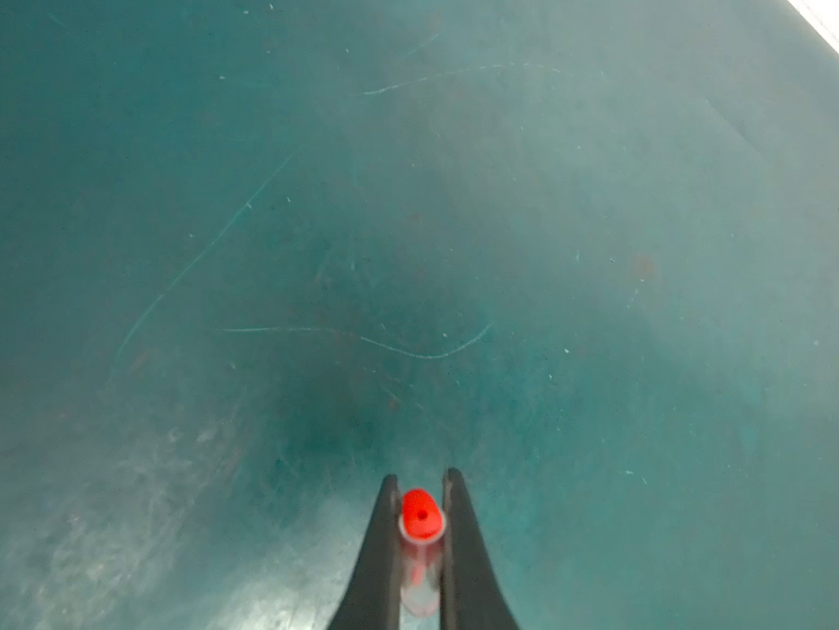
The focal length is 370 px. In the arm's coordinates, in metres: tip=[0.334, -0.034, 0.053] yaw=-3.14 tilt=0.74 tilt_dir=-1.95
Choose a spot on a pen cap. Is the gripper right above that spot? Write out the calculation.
Pen cap: pixel (421, 516)
Where the gripper would land: (376, 463)
Error right in the image ≈ -0.005 m (measured in the arm's xy plane; from this camera angle, the point appears right of the landing spot)
Error up in the image ≈ 0.002 m
Image right, in the arm's axes = (cos(yaw), sin(yaw)) = (cos(-3.14), sin(-3.14)) = (-1.000, -0.002)
Image up, in the arm's axes = (-sin(yaw), cos(yaw)) = (0.002, -1.000)
Move = error right · image right + error up · image up = -0.005 · (-1.000, -0.002) + 0.002 · (0.002, -1.000) = (0.005, -0.002) m
Target = tip + move = (0.334, -0.034) + (0.005, -0.002) = (0.339, -0.036) m
Length of the move = √(0.005² + (-0.002)²) = 0.005 m
Lined up (within 0.02 m)? 0.005 < 0.02, so yes
